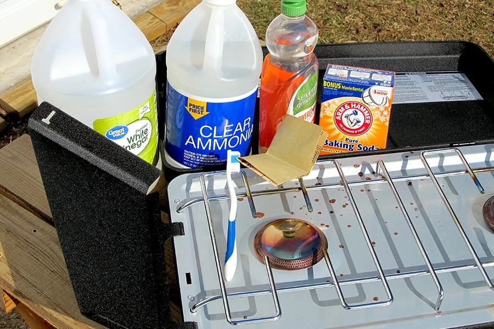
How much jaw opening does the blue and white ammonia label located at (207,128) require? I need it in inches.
My estimate is 4.4 inches.
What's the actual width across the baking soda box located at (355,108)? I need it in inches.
I'd say 3.7 inches.
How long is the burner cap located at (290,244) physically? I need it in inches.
It comes to about 3.5 inches.
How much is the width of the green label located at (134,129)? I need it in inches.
Approximately 3.3 inches.
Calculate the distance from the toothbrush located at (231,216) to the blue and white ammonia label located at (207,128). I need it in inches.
That's roughly 5.8 inches.
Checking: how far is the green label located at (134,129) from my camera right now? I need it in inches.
Estimated at 44.3 inches.
